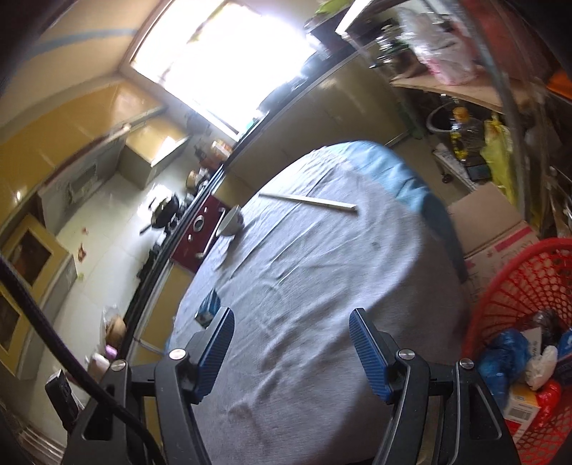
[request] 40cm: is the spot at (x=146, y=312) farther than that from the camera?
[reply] Yes
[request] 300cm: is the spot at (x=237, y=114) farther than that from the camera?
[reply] No
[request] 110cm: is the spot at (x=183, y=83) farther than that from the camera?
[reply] Yes
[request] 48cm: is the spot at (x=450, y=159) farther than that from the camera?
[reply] Yes
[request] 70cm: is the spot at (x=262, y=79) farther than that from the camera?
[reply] Yes
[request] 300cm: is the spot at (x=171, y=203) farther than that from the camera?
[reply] No
